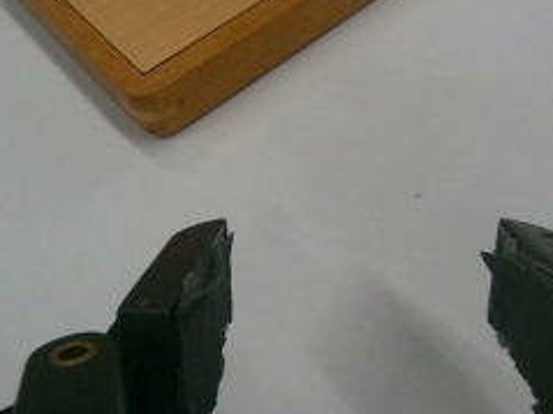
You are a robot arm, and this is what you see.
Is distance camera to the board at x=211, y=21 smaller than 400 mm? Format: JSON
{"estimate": true}

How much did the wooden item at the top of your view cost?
I can't tell its price from a photo.

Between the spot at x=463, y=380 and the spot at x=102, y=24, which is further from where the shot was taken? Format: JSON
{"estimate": "spot at x=102, y=24"}

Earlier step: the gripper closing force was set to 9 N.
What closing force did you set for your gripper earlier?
9 N

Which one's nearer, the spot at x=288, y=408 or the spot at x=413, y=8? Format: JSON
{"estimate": "spot at x=288, y=408"}

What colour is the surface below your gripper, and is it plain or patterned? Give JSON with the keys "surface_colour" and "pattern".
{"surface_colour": "white", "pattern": "plain"}

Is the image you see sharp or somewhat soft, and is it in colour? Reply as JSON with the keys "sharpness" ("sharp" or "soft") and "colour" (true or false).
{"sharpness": "soft", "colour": true}

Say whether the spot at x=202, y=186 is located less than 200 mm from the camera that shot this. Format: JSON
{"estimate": true}

